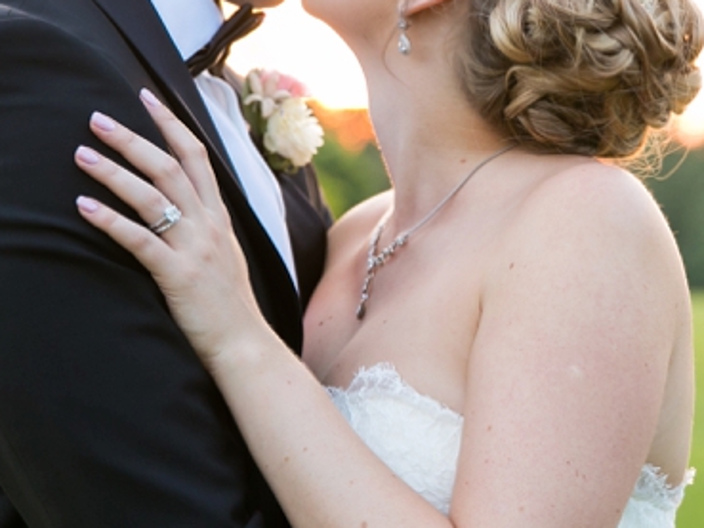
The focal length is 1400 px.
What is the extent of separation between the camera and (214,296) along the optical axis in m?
2.11

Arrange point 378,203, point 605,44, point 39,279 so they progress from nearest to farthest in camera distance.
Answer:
point 39,279 → point 605,44 → point 378,203

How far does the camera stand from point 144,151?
82.3 inches

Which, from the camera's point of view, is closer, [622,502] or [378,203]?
[622,502]

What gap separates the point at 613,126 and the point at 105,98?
0.97 meters

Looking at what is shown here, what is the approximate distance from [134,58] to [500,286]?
0.71 m

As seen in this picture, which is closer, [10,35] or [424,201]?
[10,35]

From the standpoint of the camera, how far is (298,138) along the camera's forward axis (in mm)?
3139

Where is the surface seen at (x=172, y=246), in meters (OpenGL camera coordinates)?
(-0.26, 0.03, -2.10)

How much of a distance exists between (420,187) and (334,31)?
1.23ft

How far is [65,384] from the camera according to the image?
1987 millimetres

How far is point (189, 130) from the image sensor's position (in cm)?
238

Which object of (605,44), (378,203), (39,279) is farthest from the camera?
(378,203)

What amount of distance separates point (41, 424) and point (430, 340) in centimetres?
76

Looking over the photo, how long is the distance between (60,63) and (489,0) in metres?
0.87

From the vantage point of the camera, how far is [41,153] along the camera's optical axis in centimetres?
205

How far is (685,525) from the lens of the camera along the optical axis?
12.9 metres

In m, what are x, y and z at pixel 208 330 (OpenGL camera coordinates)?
(-0.21, -0.10, -2.11)

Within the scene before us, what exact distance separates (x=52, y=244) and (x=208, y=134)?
49 centimetres

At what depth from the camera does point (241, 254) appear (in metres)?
2.22

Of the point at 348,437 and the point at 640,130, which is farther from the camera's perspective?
the point at 640,130

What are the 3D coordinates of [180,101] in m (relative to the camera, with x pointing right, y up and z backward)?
(-0.28, 0.27, -2.39)

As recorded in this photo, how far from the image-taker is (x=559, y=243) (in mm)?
2282
